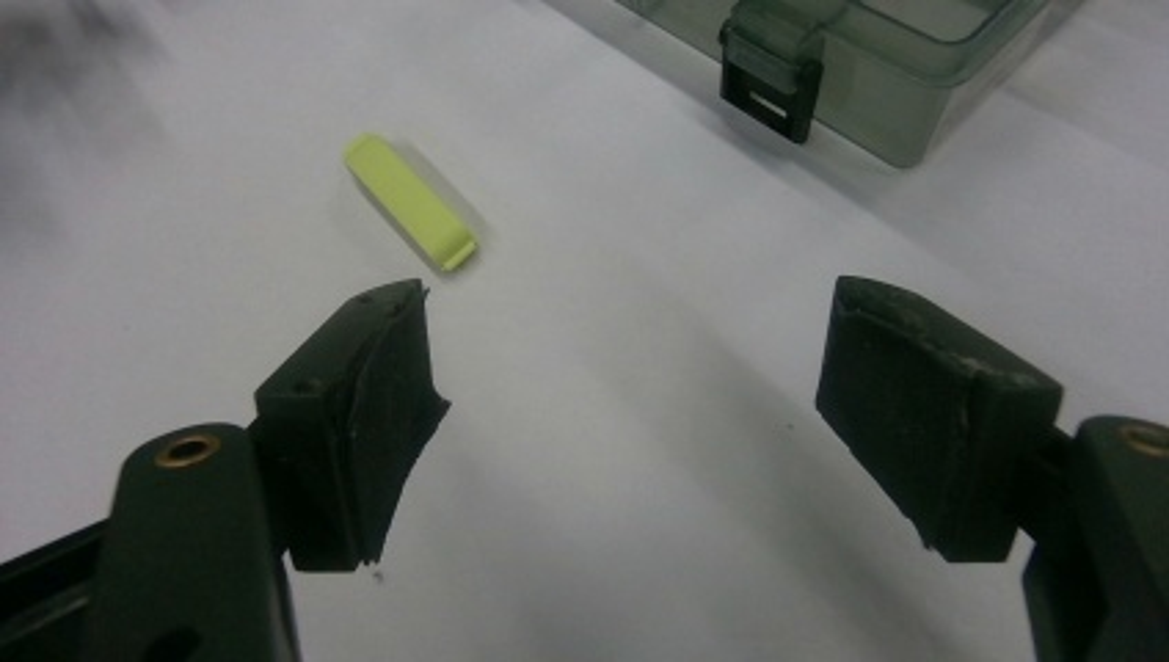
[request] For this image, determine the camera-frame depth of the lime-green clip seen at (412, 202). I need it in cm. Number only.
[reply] 17.1
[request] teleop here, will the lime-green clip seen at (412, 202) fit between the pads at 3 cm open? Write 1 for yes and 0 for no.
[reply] 1
